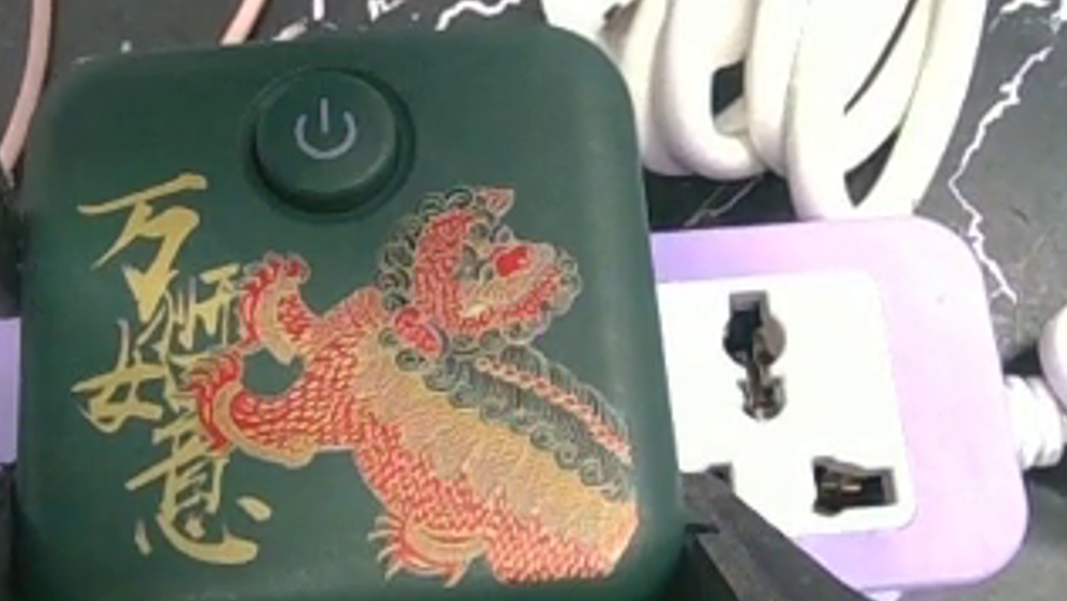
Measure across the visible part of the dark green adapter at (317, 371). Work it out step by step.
True size: about 5.4 cm
Edge pixels: (26, 391), (659, 349)
Size in the image = sqrt((659 - 26)^2 + (391 - 349)^2) = 634 px
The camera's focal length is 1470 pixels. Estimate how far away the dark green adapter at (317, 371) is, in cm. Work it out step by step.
Distance from the camera = focal length * true size / size in the image = 1470 * 5.4 / 634 = 12.5 cm
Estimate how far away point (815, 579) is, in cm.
10.9
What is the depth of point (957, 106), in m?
0.216
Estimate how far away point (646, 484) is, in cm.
12.1
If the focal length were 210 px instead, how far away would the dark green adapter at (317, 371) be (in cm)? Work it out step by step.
Distance from the camera = focal length * true size / size in the image = 210 * 5.4 / 634 = 1.8 cm
